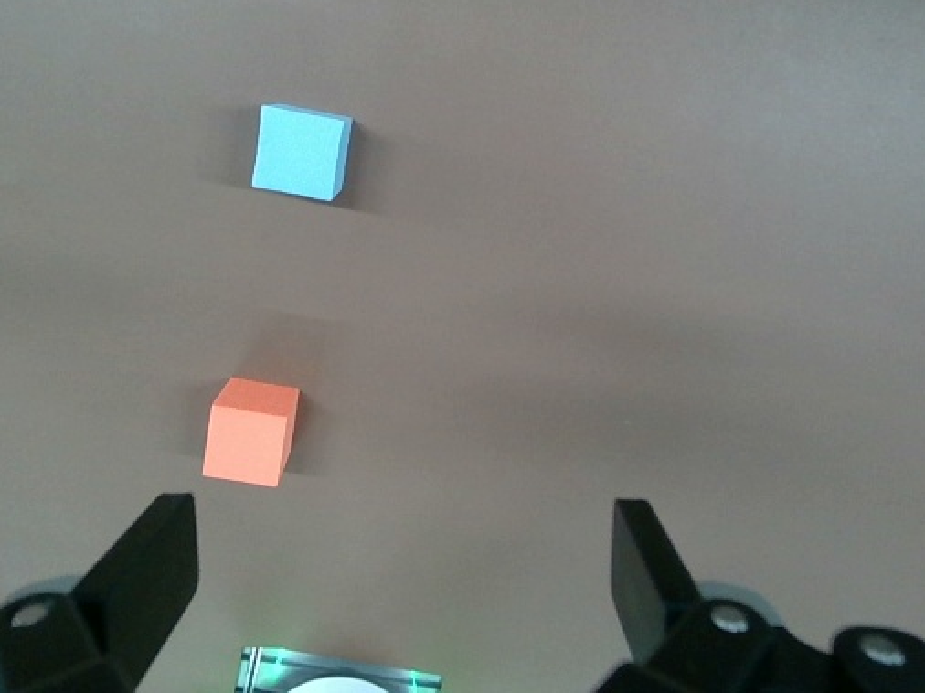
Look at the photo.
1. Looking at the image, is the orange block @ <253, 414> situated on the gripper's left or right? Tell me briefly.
Hmm, left.
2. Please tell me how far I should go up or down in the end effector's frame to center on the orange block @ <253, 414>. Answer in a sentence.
You'd move 10.9 cm down.
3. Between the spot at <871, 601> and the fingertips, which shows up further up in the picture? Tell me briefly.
In the picture, the fingertips appear further up.
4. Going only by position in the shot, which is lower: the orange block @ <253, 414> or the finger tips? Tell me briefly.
In the shot, the finger tips appear lower than the orange block @ <253, 414>.
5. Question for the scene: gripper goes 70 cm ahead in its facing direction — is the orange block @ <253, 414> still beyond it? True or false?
false
